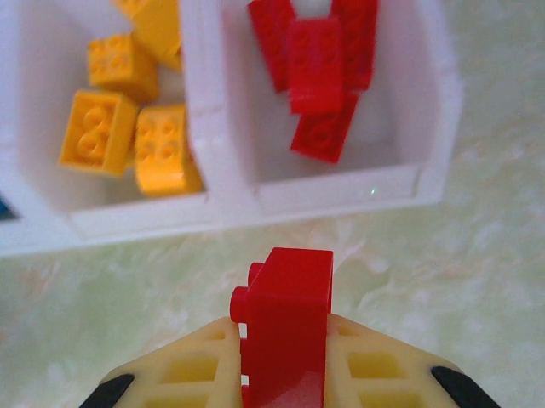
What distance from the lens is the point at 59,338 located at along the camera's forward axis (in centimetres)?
24.7

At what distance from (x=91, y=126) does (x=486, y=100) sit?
0.26m

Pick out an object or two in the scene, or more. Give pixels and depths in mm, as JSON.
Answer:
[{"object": "red lego", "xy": [289, 327], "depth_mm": 77}]

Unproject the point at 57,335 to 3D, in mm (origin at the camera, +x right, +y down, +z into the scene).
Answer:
(-164, 99, 247)

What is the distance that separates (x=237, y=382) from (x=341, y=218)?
0.18 metres

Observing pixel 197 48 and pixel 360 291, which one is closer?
pixel 197 48

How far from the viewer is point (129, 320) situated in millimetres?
240

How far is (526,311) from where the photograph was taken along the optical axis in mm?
204

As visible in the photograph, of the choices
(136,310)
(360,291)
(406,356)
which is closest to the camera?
(406,356)

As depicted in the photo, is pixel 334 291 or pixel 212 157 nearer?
pixel 212 157

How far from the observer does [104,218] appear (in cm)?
20.7

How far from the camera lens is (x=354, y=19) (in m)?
0.22

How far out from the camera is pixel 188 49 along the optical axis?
174 mm

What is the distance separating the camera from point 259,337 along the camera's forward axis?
78 mm

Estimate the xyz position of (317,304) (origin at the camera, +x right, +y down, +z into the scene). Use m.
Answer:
(0.010, 0.023, 0.076)

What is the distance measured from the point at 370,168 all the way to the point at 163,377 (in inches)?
7.76

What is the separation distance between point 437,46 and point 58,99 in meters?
0.23

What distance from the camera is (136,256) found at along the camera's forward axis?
24.6 cm
